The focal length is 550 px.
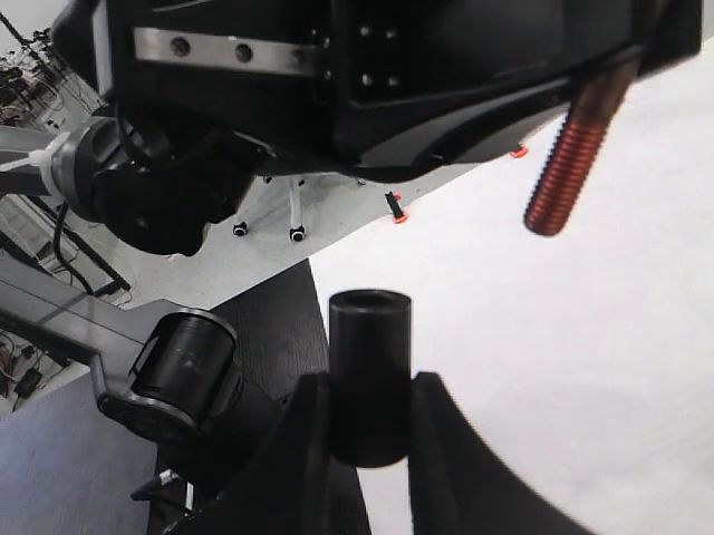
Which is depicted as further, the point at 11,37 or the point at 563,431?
the point at 11,37

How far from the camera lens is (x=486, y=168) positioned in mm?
672

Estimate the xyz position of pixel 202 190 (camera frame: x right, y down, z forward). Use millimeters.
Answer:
(-71, -24, 241)

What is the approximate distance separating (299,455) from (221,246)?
263.4 centimetres

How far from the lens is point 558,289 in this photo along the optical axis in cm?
49.8

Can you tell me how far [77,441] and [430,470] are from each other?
0.730 meters

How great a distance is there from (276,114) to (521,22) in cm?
6.3

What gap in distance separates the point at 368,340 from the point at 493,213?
0.526 m

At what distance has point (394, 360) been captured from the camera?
4.26 inches

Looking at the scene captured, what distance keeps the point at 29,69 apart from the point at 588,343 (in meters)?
3.660

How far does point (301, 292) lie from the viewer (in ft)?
2.219

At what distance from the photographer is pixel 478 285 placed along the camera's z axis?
54.6 cm

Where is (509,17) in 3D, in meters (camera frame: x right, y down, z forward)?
(0.029, -0.045, 0.111)

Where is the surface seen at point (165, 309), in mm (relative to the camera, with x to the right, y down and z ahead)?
(-161, 53, 446)

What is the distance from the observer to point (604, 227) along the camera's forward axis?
0.523 m

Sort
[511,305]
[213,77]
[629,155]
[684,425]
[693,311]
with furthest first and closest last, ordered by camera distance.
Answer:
[629,155] → [511,305] → [693,311] → [684,425] → [213,77]

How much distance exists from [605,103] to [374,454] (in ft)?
0.269

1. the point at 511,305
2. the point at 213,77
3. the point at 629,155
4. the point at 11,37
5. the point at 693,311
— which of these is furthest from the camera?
the point at 11,37

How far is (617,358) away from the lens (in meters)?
0.426

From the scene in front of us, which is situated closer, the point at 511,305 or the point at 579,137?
the point at 579,137

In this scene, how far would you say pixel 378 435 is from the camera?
10.8 centimetres

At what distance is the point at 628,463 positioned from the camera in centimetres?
37.1

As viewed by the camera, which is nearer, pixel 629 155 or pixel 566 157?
pixel 566 157
